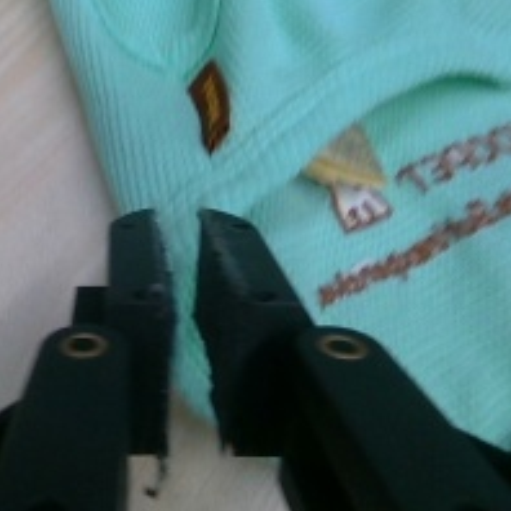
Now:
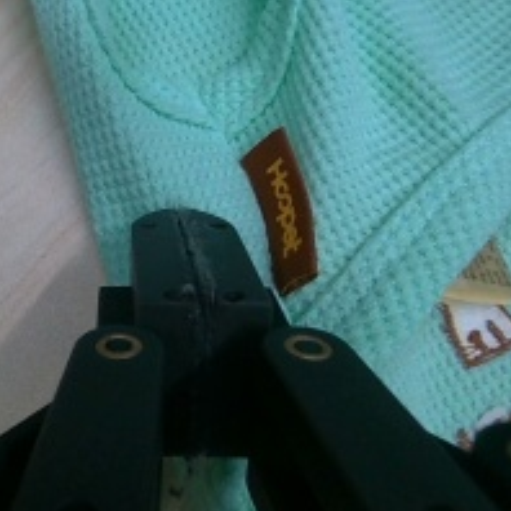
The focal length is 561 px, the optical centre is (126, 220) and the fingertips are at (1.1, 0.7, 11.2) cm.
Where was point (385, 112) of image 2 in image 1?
[285, 48]
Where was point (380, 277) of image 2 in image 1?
[275, 141]
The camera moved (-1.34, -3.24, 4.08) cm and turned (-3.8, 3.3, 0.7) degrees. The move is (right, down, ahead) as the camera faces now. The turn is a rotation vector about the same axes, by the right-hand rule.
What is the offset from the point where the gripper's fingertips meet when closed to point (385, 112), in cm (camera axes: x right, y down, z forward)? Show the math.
Match in image 1: (285, 48)
Lens distortion: small
With the camera's turn undone = (285, 48) rotated by (3.8, -3.3, -0.7) degrees = (251, 7)
Disparity in x = 251 − 385 = -134 px
Pixels from centre = 251 − 126 = 125 px
Depth = (focal length × move right − pixels from centre × move ahead) ÷ disparity = (561 × (-1.34) − 125 × 4.08) ÷ (-134) = (-751.74 − 510) ÷ (-134) = -1261.74 ÷ (-134) = 9.4 cm
Right of the camera = (x − centre x) × depth ÷ focal length = (385 − 126) × 9.4 ÷ 561 = 4.3 cm
Down from the camera = (y − centre y) × depth ÷ focal length = (112 − 220) × 9.4 ÷ 561 = -1.8 cm
Offset = (right, down, depth) − fingertips = (4.3, -1.8, 9.4) − (1.1, 0.7, 11.2) = (3.2, -2.5, -1.8) cm
Between the fingers? no
